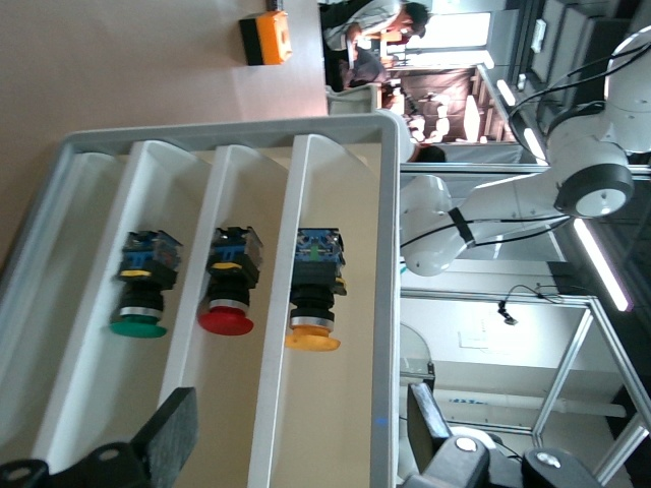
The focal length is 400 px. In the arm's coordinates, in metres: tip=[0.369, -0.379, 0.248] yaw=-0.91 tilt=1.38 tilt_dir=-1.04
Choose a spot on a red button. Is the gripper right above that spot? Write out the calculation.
Red button: pixel (230, 286)
Going straight down, the gripper lands: left of the picture
Offset right in the picture ~ 0.109 m
Offset up in the picture ~ 0.009 m
Picture right, in the arm's axes = (cos(yaw), sin(yaw)) = (cos(-0.91), sin(-0.91)) = (0.614, -0.790)
Picture up, in the arm's axes = (-sin(yaw), cos(yaw)) = (0.790, 0.614)
Move = offset right * picture right + offset up * picture up = 0.109 * (0.614, -0.790) + 0.009 * (0.790, 0.614) = (0.074, -0.081) m
Target = tip + move = (0.369, -0.379) + (0.074, -0.081) = (0.443, -0.460) m
Distance to move = sqrt(0.074**2 + (-0.081)**2) = 0.110 m
Lined up (within 0.02 m)? 0.110 >= 0.02, so no
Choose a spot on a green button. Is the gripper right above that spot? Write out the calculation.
Green button: pixel (143, 286)
Going straight down, the gripper lands: left of the picture
Offset right in the picture ~ 0.107 m
Offset up in the picture ~ 0.007 m
Picture right, in the arm's axes = (cos(yaw), sin(yaw)) = (cos(-0.91), sin(-0.91)) = (0.614, -0.790)
Picture up, in the arm's axes = (-sin(yaw), cos(yaw)) = (0.790, 0.614)
Move = offset right * picture right + offset up * picture up = 0.107 * (0.614, -0.790) + 0.007 * (0.790, 0.614) = (0.071, -0.080) m
Target = tip + move = (0.369, -0.379) + (0.071, -0.080) = (0.440, -0.459) m
Distance to move = sqrt(0.071**2 + (-0.080)**2) = 0.107 m
Lined up (within 0.02 m)? 0.107 >= 0.02, so no
